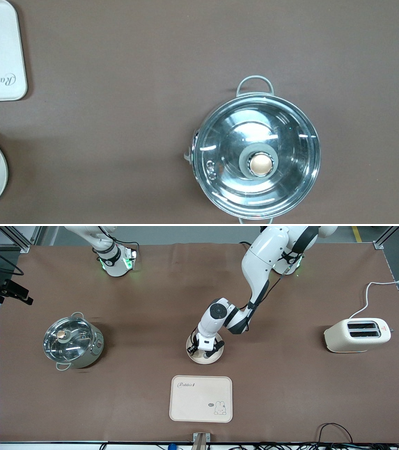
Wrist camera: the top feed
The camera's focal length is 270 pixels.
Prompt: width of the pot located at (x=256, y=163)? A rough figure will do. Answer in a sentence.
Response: The pot located at (x=256, y=163) is approximately 10 inches in width.

